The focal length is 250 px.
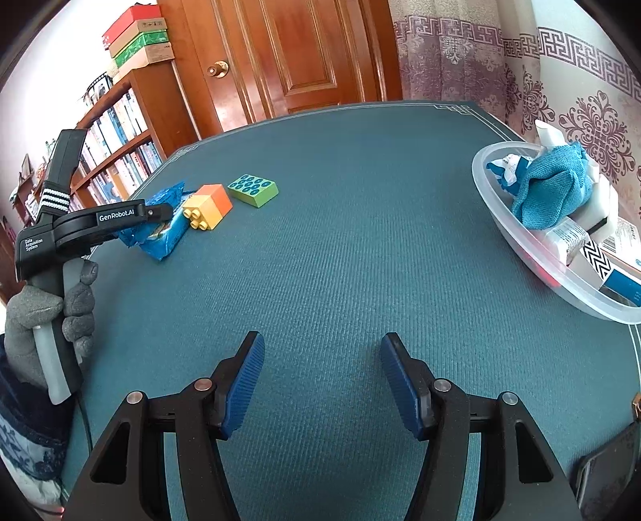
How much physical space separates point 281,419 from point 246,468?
0.117 feet

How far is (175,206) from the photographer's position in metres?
0.232

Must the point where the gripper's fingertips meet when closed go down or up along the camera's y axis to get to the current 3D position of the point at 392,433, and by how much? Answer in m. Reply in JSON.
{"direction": "down", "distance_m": 0.040}

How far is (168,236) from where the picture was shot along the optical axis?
213mm

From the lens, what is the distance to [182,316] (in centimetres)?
16.7

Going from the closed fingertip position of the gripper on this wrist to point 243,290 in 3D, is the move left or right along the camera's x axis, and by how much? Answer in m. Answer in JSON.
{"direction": "left", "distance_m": 0.057}

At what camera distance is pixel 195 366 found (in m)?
0.138

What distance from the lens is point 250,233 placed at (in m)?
0.215

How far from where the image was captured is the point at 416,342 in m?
0.122

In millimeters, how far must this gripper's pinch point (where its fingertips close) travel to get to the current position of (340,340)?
11

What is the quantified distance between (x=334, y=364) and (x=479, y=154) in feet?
0.699

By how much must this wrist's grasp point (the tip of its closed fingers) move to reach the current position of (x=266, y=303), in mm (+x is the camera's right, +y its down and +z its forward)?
(-38, -15, 31)

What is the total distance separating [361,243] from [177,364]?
0.158m

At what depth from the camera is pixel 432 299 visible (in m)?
0.136

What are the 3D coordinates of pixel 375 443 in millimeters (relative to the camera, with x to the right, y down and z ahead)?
(25, 81, 93)

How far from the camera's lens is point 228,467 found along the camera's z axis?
0.304 feet

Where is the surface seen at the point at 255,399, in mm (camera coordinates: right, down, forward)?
(-36, 70, 119)

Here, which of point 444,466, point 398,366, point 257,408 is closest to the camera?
point 444,466

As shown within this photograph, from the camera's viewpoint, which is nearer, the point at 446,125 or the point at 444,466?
the point at 444,466

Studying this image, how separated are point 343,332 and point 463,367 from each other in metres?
0.070

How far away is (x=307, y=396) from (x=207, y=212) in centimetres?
19.4

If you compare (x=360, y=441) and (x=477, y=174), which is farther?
(x=477, y=174)

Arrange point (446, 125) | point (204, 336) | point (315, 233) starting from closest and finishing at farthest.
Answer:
point (204, 336) < point (315, 233) < point (446, 125)

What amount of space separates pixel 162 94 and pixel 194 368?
1002 mm

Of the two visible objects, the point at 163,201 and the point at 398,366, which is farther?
the point at 163,201

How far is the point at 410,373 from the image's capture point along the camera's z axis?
3.21 inches

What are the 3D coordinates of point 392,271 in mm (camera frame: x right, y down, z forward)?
(46, 0, 156)
